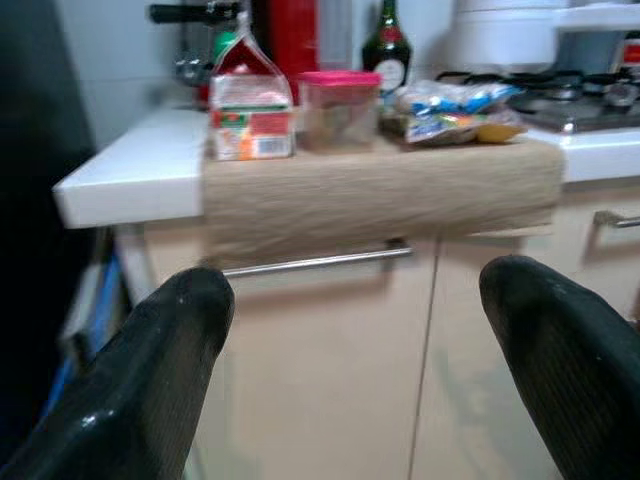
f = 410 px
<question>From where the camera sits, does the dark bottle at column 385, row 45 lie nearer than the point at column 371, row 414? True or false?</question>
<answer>False.</answer>
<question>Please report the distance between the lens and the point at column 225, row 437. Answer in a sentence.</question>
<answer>The camera is 47.8 centimeters from the point at column 225, row 437.</answer>
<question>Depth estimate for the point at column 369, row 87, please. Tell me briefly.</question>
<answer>Somewhere near 34.3 centimeters.</answer>
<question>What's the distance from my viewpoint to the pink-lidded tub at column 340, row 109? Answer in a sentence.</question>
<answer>I'd estimate 34.7 centimeters.</answer>
